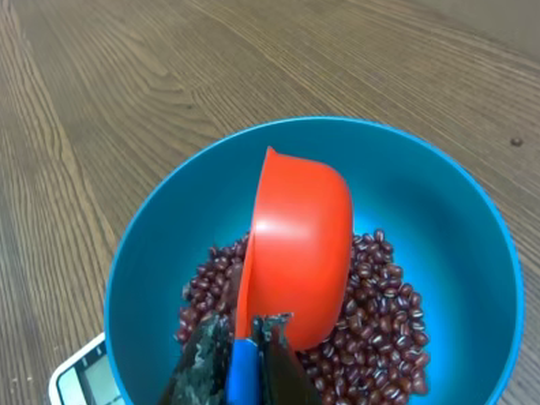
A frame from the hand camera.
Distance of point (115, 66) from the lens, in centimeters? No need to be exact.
49 centimeters
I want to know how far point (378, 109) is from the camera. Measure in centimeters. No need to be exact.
37 centimeters
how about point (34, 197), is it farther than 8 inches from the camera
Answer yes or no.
Yes
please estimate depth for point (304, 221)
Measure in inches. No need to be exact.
5 inches
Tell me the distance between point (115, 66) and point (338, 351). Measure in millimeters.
415 millimeters
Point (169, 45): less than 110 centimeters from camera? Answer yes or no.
Yes
